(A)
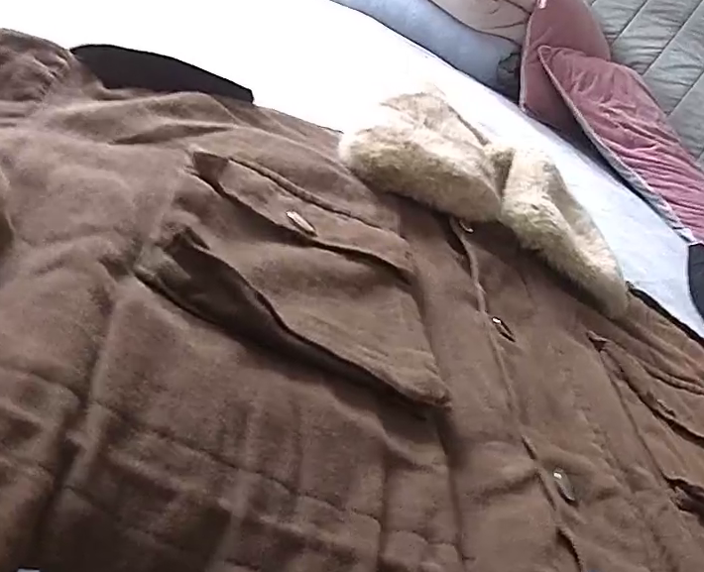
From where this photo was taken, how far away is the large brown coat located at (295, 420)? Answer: roughly 17.4 cm
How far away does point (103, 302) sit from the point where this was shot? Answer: roughly 17.0 cm
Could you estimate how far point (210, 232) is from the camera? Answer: roughly 23.5 cm
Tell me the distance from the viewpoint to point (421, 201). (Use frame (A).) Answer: roughly 39.1 cm
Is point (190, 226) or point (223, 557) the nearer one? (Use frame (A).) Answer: point (223, 557)
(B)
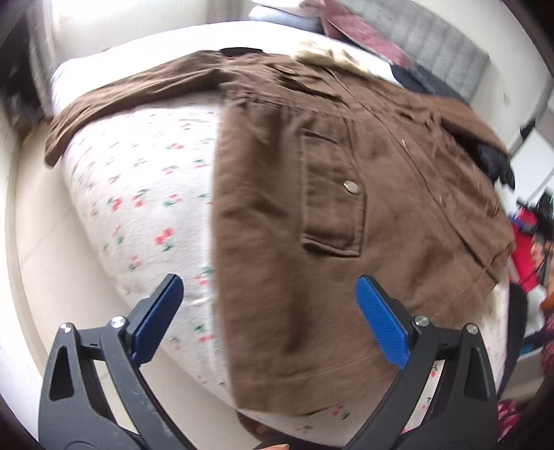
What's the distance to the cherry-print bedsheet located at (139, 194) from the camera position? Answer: roughly 15.3 cm
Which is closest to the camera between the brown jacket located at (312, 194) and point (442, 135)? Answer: the brown jacket located at (312, 194)
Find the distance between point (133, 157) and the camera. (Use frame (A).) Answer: roughly 25.6 cm
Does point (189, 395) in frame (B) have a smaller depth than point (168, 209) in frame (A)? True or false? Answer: true
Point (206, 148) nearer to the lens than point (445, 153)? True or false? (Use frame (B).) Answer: true
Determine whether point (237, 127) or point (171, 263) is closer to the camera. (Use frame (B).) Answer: point (171, 263)
